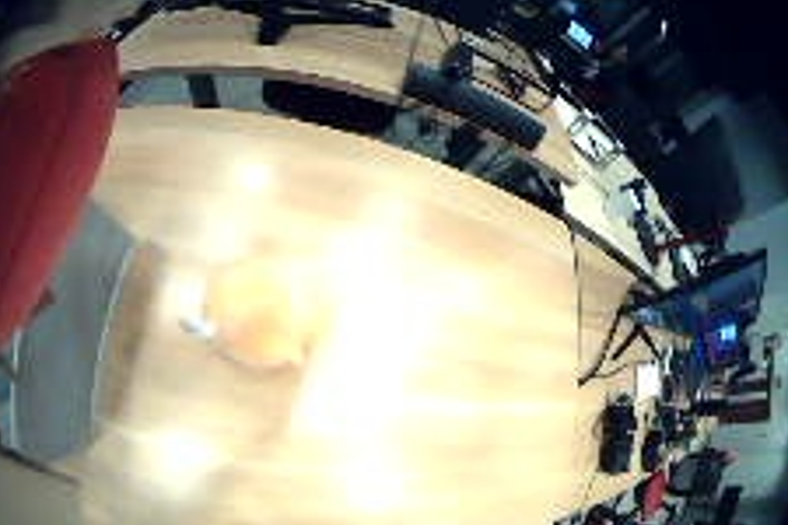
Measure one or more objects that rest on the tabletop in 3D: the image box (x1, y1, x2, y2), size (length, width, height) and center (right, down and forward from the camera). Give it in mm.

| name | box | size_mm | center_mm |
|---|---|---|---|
| orange round object | [203, 259, 326, 368] | [125, 111, 102] | [-141, 58, 268] |

